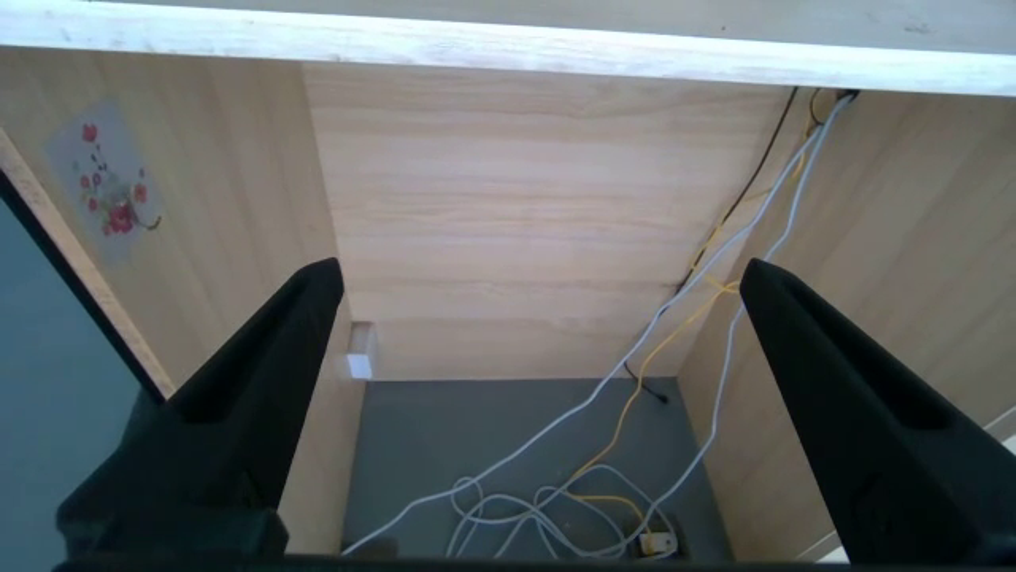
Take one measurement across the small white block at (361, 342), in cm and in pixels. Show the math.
Physical span: about 11.5 cm
Edge pixels: (361, 323), (361, 378)
Span in pixels = 378 - 323 = 55 px
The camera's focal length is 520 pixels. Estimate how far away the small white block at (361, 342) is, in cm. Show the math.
Distance = focal length * physical span / span in pixels = 520 * 11.5 / 55 = 108.7 cm
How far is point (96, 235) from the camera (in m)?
0.314
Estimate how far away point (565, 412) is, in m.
1.199
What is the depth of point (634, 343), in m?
1.205
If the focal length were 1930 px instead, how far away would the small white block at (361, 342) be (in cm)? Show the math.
Distance = focal length * physical span / span in pixels = 1930 * 11.5 / 55 = 403.5 cm
